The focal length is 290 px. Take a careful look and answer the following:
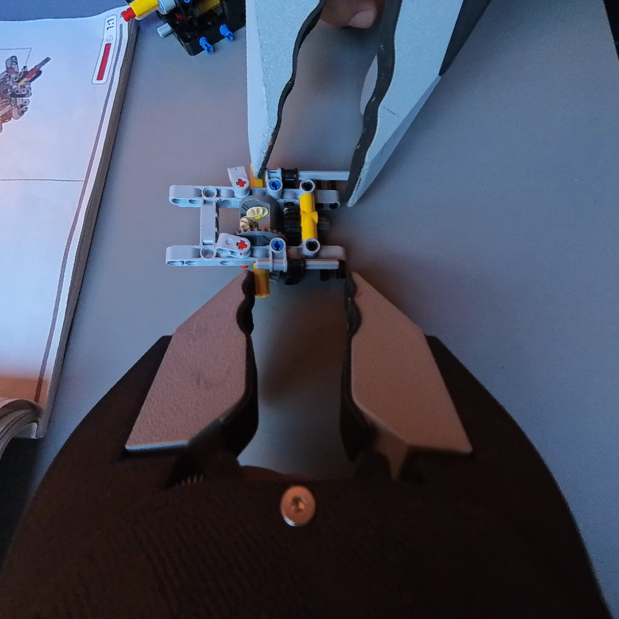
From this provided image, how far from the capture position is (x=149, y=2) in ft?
0.56

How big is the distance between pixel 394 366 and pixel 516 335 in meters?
0.10

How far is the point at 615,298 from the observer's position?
0.15 meters

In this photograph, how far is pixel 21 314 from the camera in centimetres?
14.9

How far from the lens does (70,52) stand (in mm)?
188

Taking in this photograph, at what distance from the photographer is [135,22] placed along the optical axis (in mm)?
194

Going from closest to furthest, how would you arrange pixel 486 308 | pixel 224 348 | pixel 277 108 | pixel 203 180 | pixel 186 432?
pixel 186 432
pixel 224 348
pixel 277 108
pixel 486 308
pixel 203 180

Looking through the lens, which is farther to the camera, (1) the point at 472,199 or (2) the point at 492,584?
(1) the point at 472,199

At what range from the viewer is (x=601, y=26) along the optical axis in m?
0.19

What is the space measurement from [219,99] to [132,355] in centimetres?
16.6

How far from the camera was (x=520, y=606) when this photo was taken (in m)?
0.04

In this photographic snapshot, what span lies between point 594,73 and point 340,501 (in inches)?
10.76

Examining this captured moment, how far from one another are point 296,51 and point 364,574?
6.32 inches

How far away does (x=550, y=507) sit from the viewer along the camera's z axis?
56 millimetres

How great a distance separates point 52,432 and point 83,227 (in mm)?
108

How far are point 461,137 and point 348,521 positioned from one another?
0.656 ft

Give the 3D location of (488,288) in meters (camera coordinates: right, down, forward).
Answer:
(0.091, -0.011, 0.152)

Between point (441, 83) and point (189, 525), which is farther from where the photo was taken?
point (441, 83)

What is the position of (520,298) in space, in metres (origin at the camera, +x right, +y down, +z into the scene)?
(0.106, -0.006, 0.150)

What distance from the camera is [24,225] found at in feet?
0.52

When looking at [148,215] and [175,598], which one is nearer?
[175,598]

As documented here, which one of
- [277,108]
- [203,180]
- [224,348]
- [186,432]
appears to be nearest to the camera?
[186,432]

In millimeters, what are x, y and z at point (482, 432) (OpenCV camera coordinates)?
(39, 27, 67)
